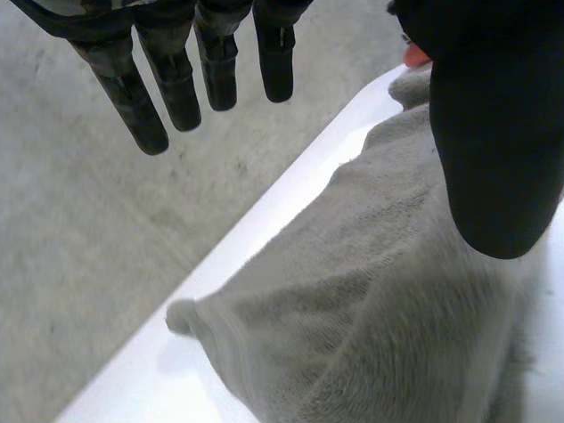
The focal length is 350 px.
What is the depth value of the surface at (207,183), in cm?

67.6 centimetres

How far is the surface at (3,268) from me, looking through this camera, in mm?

504 millimetres

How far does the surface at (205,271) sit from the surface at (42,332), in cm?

25.5 centimetres

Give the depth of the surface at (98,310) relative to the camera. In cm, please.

56.0 centimetres

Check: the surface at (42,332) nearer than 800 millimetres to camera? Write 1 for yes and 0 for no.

1

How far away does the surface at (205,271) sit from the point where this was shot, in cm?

58.2 centimetres

